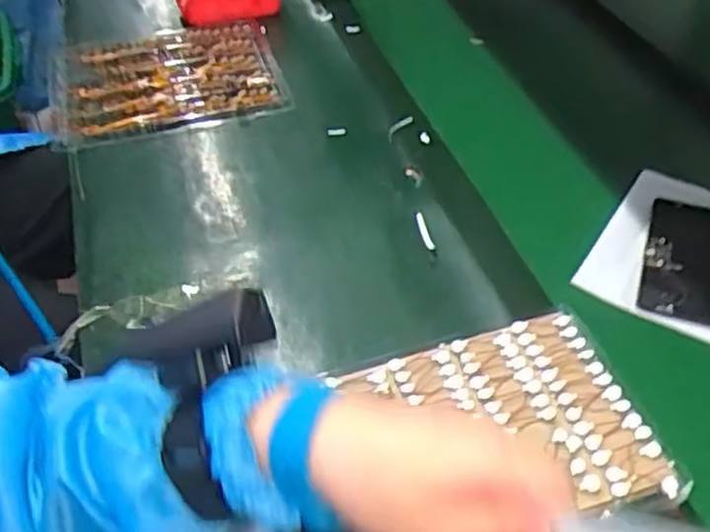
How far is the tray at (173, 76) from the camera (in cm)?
91.0
